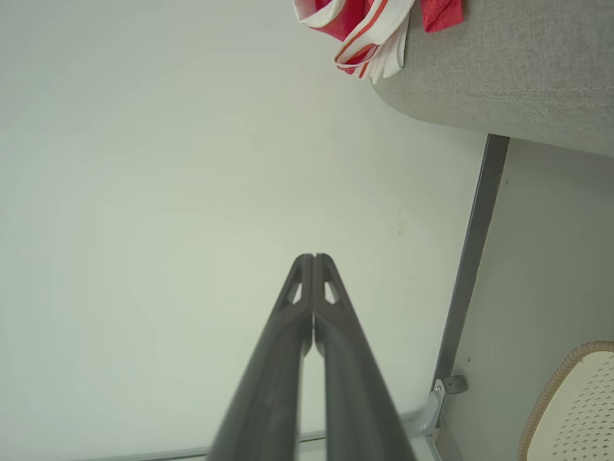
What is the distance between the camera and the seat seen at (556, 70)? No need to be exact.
15 cm
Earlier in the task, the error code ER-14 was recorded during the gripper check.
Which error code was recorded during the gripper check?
The error code recorded during the gripper check was ER-14.
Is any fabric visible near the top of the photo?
Yes, there is fabric near the top of the photo.
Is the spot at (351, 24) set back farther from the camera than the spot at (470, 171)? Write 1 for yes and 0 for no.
0
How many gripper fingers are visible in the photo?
Two fingers.
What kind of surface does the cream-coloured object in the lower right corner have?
It is perforated with many small holes.
